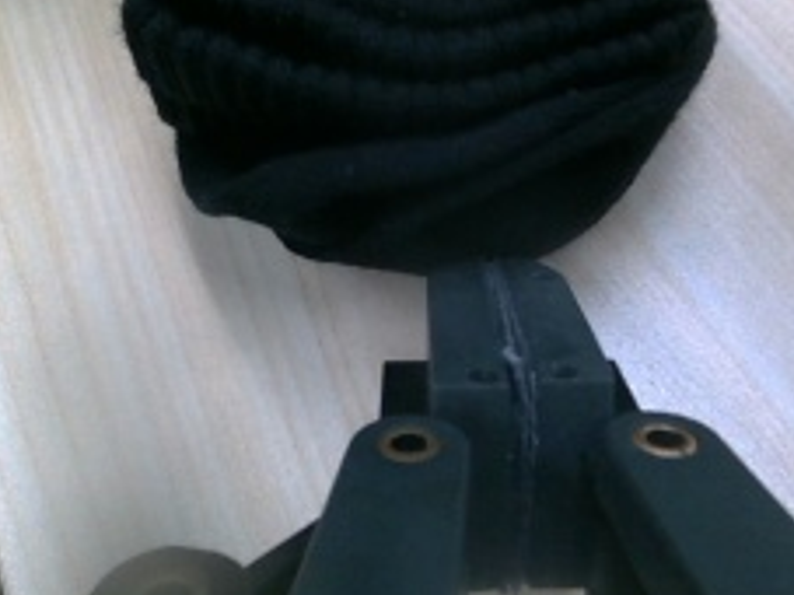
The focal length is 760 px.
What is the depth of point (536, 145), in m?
0.098
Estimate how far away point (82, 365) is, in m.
0.122
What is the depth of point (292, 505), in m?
0.109
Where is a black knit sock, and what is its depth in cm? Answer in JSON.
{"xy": [421, 33], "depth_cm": 10.0}
